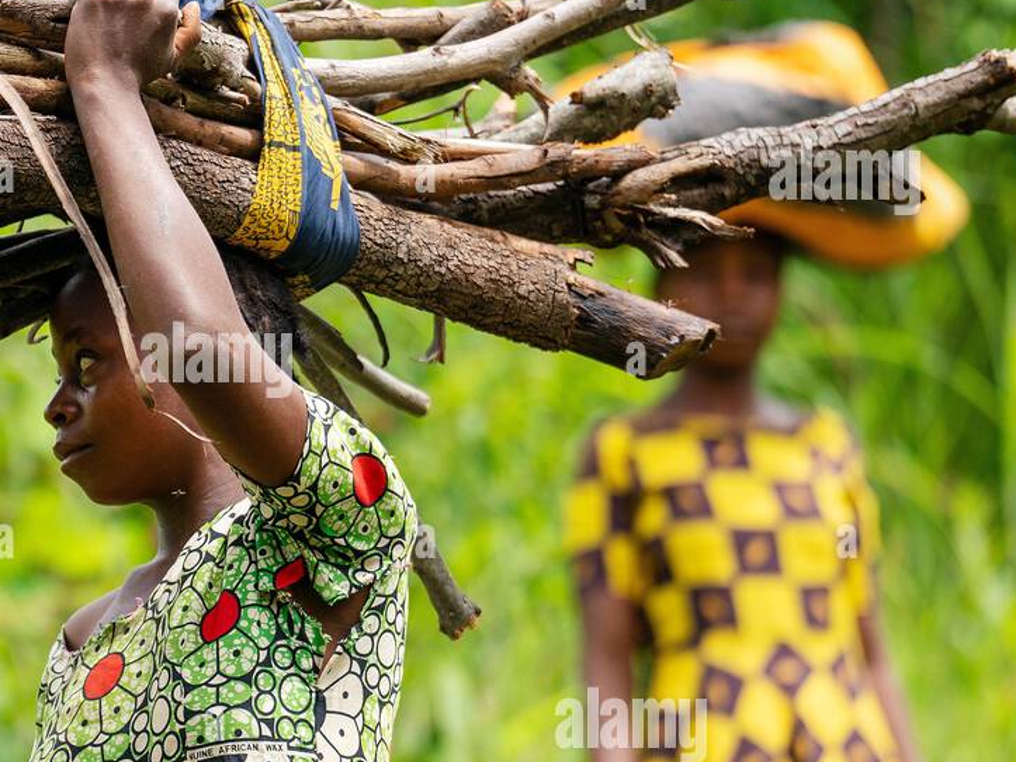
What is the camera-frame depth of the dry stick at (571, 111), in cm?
222.1
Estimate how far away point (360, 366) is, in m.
2.35
